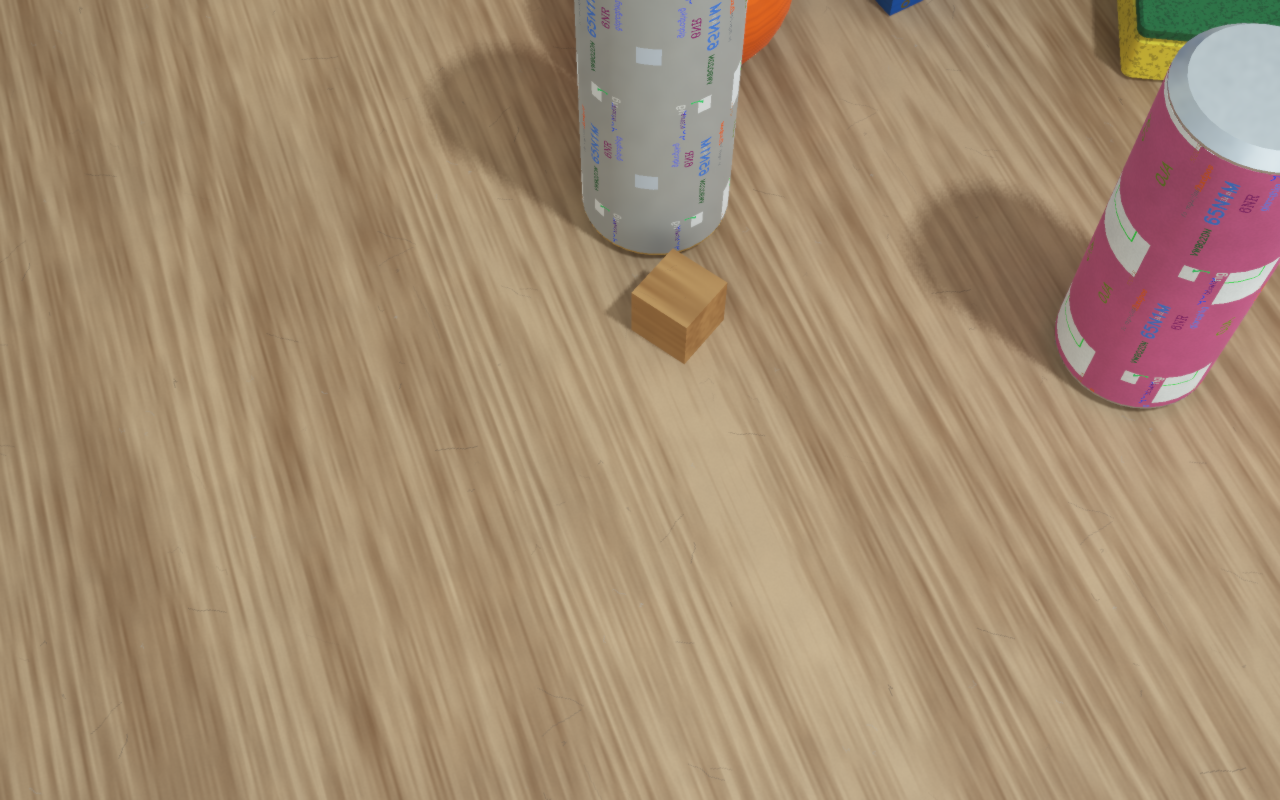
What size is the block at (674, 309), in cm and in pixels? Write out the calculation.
Actual span ≈ 3.1 cm
Edge pixels: (653, 343), (702, 267)
Apparent span = sqrt((702 - 653)^2 + (343 - 267)^2) = 90 px
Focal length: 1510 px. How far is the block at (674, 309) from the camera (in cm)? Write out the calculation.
Depth = focal length * actual span / apparent span = 1510 * 3.1 / 90 = 52.0 cm
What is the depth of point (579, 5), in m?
0.45
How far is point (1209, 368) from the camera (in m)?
0.50
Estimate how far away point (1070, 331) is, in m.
0.50
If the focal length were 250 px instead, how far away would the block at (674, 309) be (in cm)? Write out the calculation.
Depth = focal length * actual span / apparent span = 250 * 3.1 / 90 = 8.6 cm
